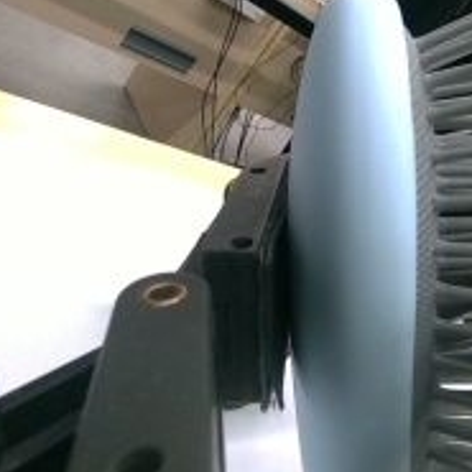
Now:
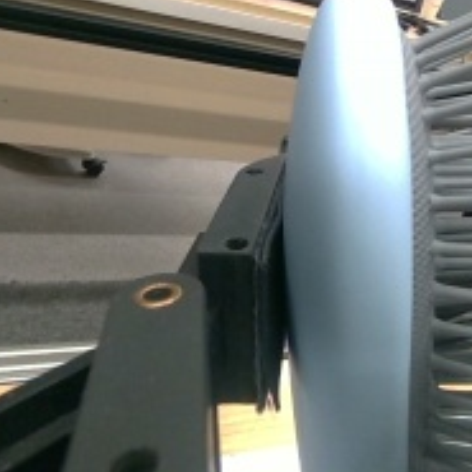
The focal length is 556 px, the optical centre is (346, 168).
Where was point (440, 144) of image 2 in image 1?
moved
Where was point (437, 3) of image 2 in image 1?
out of view
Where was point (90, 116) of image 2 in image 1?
out of view
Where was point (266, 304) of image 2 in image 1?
on the gripper
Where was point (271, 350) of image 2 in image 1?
on the gripper
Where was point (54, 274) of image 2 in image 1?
out of view
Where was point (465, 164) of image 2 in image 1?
moved
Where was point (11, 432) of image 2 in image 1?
on the gripper
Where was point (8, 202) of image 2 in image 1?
out of view
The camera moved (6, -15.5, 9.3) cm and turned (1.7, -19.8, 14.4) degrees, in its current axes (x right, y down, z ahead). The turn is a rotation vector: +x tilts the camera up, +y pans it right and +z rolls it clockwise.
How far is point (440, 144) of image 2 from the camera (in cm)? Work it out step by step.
Match in image 1: it moved, so can't triangulate
Depth ≈ 9.2 cm
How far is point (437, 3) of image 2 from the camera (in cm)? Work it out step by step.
Match in image 1: out of view, so can't triangulate
Depth ≈ 194.9 cm
